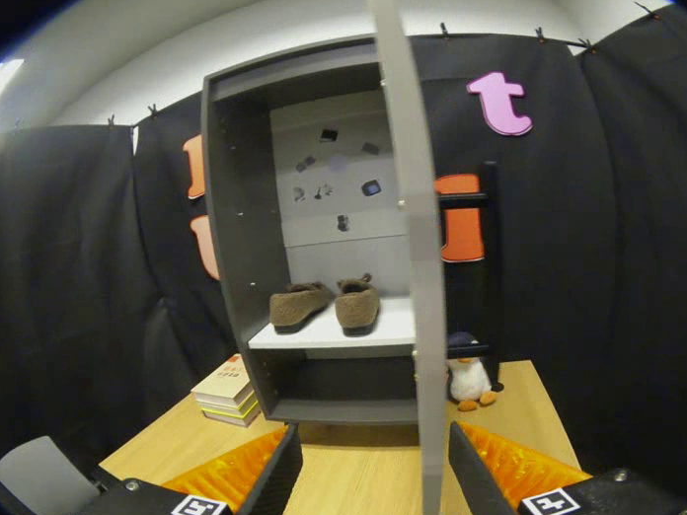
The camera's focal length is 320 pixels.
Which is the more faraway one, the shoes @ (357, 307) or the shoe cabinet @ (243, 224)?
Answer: That's the shoe cabinet.
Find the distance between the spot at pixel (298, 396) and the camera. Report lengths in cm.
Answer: I'd estimate 65.8 cm.
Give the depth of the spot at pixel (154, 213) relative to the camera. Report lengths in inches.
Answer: Maybe 45.9 in.
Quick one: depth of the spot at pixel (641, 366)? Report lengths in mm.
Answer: Roughly 635 mm.
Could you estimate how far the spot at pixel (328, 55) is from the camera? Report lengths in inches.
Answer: 19.0 in or so.
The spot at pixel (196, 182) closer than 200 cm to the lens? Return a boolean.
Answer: True
